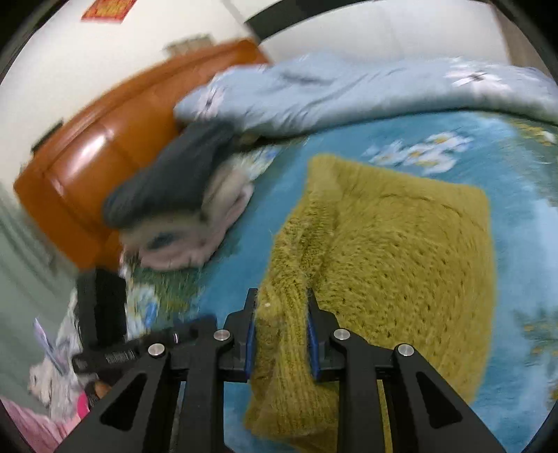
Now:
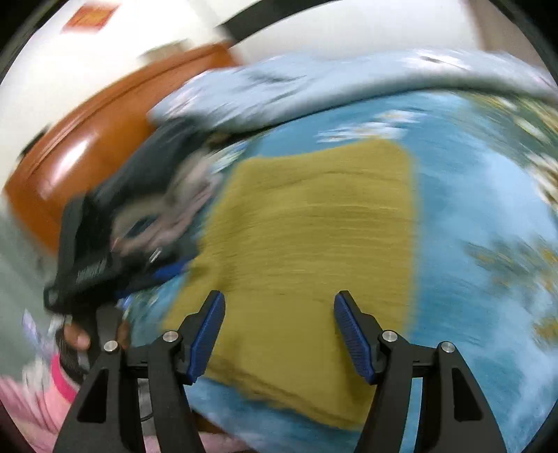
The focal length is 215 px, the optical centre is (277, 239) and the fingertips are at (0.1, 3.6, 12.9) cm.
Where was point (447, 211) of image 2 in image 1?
[502, 271]
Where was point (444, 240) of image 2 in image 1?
[498, 306]
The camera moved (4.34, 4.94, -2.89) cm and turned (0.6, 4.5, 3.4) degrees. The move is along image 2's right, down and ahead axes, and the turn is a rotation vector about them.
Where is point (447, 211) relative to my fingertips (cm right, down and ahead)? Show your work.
Same point in image 1: (502, 271)
Lens distortion: too large to triangulate
Depth ≈ 17.1 cm
Right of the camera ≈ 17.8 cm
Down from the camera ≈ -3.0 cm
From the fingertips = (right, down, depth) − fingertips = (17.8, -3.0, 17.1) − (0.1, 3.6, 12.9) = (17.7, -6.6, 4.2) cm
Would closing now pinch that exact spot? no
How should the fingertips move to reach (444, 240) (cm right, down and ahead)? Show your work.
Same point in image 1: (498, 306)
Lens distortion: too large to triangulate
Depth ≈ 15.7 cm
Right of the camera ≈ 15.6 cm
Down from the camera ≈ 0.1 cm
From the fingertips = (right, down, depth) − fingertips = (15.6, 0.1, 15.7) − (0.1, 3.6, 12.9) = (15.5, -3.5, 2.8) cm
Would closing now pinch that exact spot? no
